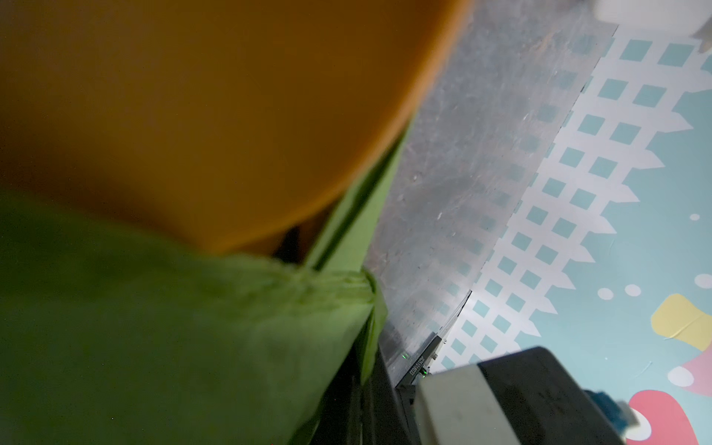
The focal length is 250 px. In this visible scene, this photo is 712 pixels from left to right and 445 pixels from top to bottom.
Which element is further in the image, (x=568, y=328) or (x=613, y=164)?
(x=568, y=328)

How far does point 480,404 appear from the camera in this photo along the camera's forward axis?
72 mm

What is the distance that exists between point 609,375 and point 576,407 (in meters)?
0.621

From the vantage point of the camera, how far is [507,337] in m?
0.570

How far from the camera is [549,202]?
51.2 centimetres

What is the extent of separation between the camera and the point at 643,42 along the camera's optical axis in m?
0.422

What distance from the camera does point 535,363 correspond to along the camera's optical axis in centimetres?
7.8

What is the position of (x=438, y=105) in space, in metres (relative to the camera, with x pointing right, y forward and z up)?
(0.024, 0.076, 0.031)

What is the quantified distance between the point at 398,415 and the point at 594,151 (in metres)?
0.611

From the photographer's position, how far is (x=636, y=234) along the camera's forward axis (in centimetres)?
43.8

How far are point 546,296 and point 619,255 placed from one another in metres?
0.141

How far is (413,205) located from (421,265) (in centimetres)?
6.0

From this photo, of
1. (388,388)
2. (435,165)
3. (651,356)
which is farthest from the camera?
(651,356)

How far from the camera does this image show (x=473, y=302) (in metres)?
0.610

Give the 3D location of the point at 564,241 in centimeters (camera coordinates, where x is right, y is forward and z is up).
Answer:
(41.0, 49.8, -5.1)

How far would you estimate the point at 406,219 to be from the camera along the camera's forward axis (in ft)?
0.319

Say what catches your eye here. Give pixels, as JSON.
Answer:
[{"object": "green paper", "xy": [173, 327]}, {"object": "orange spoon bowl", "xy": [211, 115]}]

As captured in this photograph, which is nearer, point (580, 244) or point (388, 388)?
point (388, 388)
